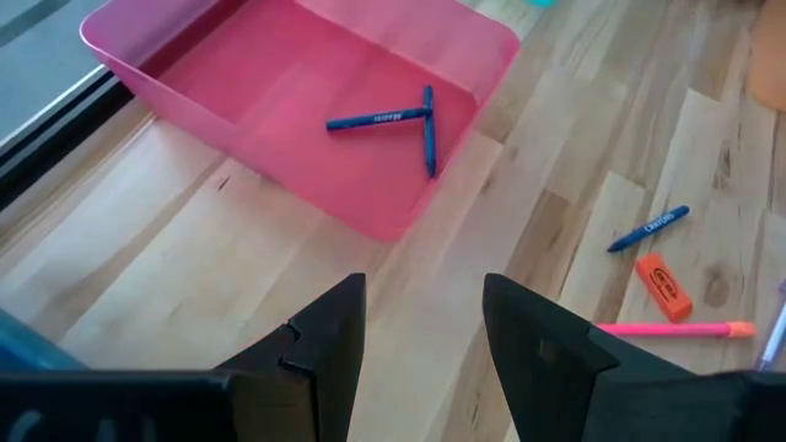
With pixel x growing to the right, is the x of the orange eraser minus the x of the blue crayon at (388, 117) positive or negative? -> positive
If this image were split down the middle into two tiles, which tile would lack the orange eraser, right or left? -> left
